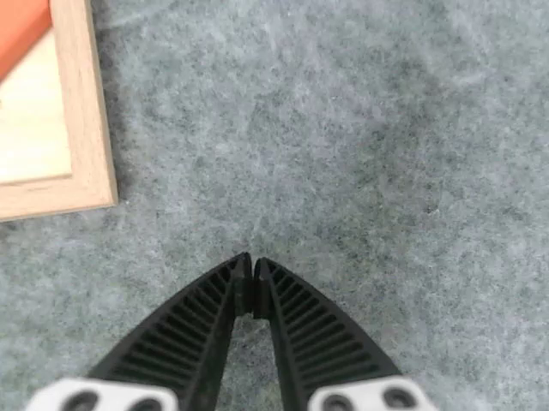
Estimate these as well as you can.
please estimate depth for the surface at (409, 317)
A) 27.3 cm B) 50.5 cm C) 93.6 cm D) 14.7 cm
D
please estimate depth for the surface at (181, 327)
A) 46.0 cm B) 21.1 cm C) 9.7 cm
C
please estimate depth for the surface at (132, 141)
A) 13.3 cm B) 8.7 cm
A
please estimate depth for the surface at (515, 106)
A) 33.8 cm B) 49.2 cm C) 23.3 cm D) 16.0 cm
D
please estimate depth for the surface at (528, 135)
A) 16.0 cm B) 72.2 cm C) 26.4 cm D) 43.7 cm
A
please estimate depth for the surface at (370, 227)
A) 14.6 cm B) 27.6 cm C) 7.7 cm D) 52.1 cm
A
